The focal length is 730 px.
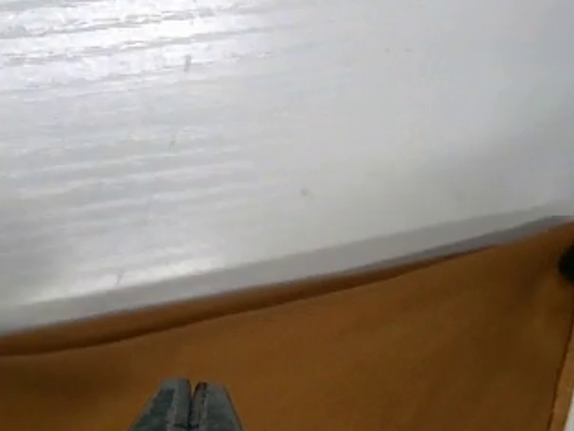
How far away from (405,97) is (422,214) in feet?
0.12

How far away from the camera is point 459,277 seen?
25.1cm

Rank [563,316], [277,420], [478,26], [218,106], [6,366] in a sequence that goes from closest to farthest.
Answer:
[6,366]
[218,106]
[277,420]
[478,26]
[563,316]

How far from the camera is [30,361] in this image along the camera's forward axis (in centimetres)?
17.3

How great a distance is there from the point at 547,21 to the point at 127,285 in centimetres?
16.5

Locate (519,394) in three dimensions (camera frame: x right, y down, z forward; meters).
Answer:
(0.090, 0.070, 0.285)

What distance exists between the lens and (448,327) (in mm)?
254

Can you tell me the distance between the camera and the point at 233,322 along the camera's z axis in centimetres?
20.4

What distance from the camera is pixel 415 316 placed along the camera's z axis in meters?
0.24

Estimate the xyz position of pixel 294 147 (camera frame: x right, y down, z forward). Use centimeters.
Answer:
(0.2, -1.9, 21.0)

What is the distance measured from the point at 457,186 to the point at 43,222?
0.14m

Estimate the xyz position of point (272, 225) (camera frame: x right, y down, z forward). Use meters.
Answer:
(-0.005, 0.003, 0.210)

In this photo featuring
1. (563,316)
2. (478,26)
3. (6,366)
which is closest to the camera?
(6,366)

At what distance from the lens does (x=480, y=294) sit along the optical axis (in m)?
0.26

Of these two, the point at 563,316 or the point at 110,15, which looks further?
the point at 563,316

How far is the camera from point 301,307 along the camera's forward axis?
216mm

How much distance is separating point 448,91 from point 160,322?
116 millimetres

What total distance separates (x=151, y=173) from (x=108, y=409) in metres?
0.06

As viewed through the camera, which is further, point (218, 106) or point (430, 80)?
point (430, 80)

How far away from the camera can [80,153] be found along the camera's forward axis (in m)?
0.18

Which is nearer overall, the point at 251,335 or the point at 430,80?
the point at 251,335

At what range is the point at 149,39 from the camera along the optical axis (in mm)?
181

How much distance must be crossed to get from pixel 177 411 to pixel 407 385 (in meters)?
0.15
